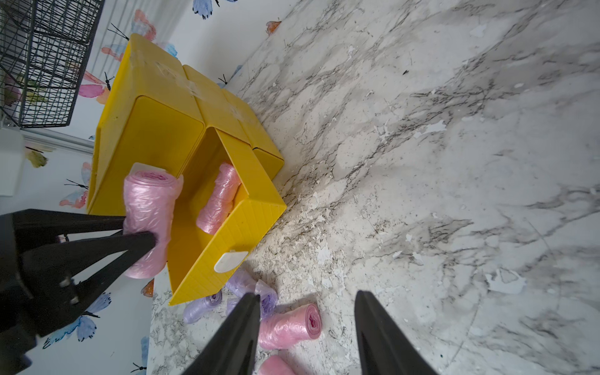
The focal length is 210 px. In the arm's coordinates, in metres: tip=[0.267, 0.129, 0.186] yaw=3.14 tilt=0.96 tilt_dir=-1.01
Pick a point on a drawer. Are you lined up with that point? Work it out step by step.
Drawer: pixel (201, 276)
Spot straight below the gripper: (403, 277)
Offset right in the picture ≈ -0.204 m
Offset up in the picture ≈ -0.002 m
Picture right, in the arm's axes = (cos(yaw), sin(yaw)) = (cos(3.14), sin(3.14)) = (-1.000, 0.002)
Picture up, in the arm's axes = (-sin(yaw), cos(yaw)) = (-0.002, -1.000)
Move = offset right × picture right + offset up × picture up = -0.204 × (-1.000, 0.002) + (-0.002) × (-0.002, -1.000) = (0.204, 0.002) m
Goal = tip + move = (0.267, 0.129) + (0.204, 0.002) = (0.471, 0.131) m
Distance to move = √(0.204² + 0.002²) = 0.204 m
Lined up (within 0.02 m)? 0.204 ≥ 0.02, so no
